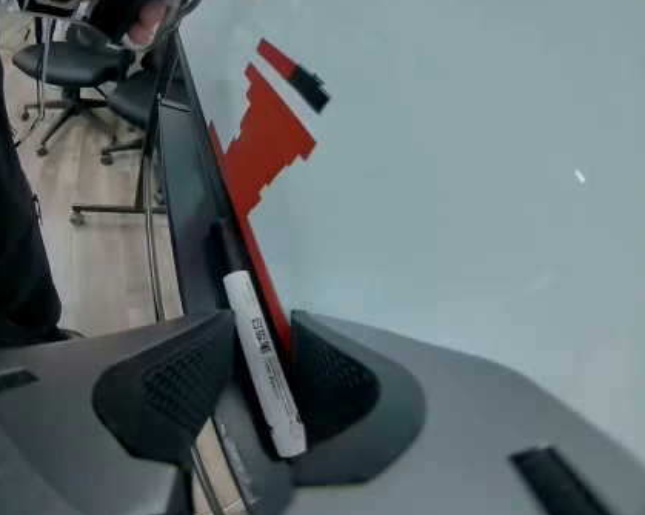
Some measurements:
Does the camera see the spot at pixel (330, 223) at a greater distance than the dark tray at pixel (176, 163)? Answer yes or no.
No.

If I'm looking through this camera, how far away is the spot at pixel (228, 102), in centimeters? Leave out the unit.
15.4

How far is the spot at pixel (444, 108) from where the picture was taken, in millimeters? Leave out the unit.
65

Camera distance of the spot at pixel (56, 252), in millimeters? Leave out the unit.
568

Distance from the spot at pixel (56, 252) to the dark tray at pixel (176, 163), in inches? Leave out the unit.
39.9

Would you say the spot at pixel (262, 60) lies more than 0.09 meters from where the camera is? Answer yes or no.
Yes.

